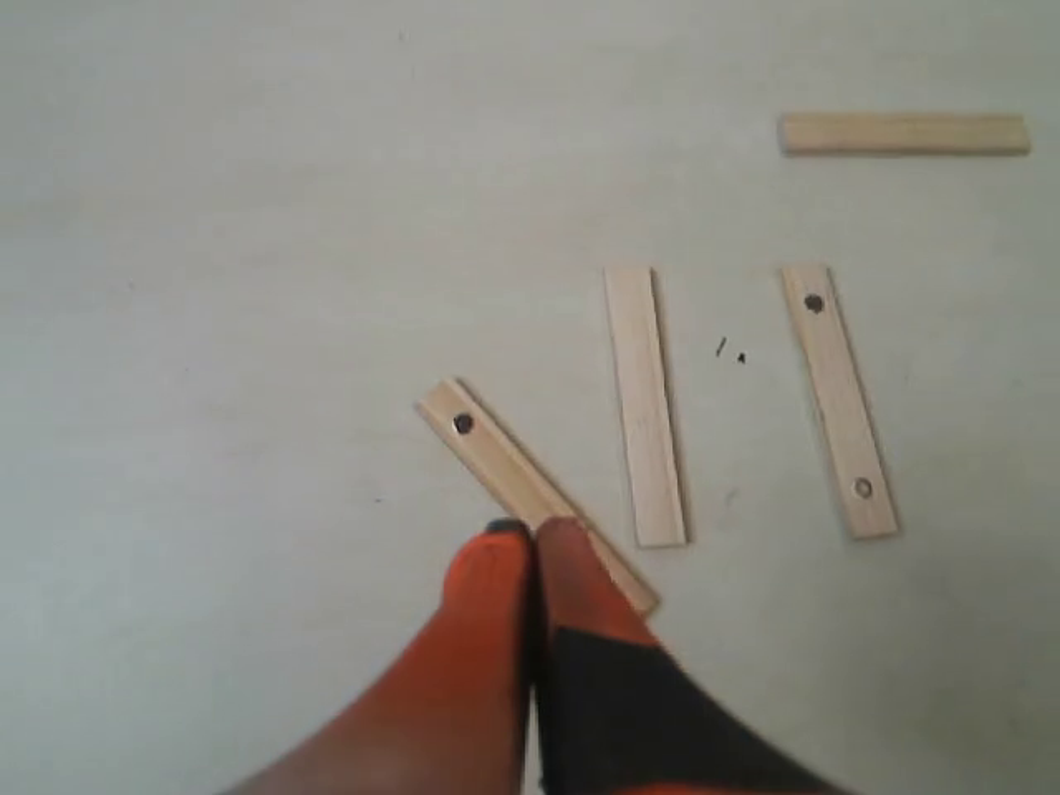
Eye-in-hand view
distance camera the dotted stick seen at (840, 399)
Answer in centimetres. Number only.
31.9
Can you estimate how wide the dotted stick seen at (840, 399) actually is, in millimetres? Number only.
20
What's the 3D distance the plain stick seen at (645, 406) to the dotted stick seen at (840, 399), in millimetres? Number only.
77
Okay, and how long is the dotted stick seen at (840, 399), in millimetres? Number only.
110
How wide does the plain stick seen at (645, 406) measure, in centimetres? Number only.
1.9
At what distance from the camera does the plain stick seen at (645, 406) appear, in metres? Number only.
0.311
